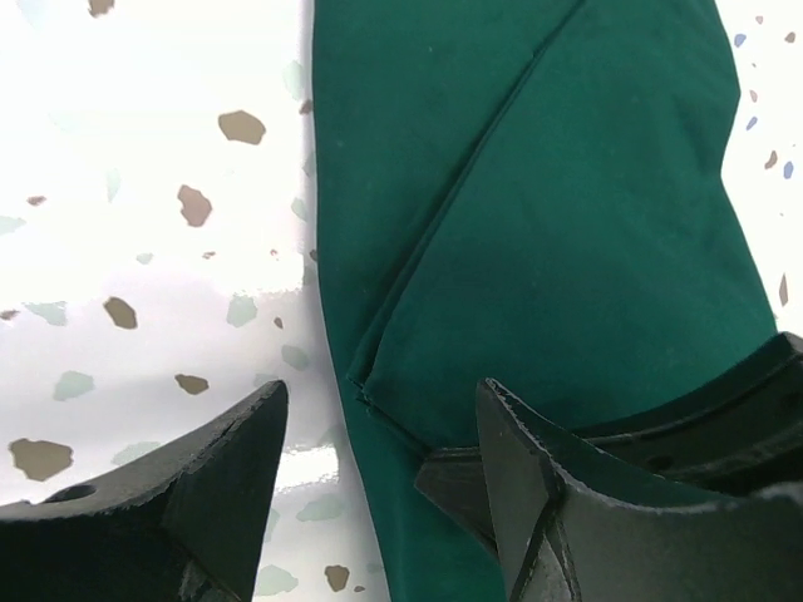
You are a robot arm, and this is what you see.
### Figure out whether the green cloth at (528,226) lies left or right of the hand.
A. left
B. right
B. right

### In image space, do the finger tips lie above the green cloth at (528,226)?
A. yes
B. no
B. no

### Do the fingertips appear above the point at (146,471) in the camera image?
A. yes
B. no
A. yes

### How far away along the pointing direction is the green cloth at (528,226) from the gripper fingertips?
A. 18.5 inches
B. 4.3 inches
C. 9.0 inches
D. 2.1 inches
B. 4.3 inches

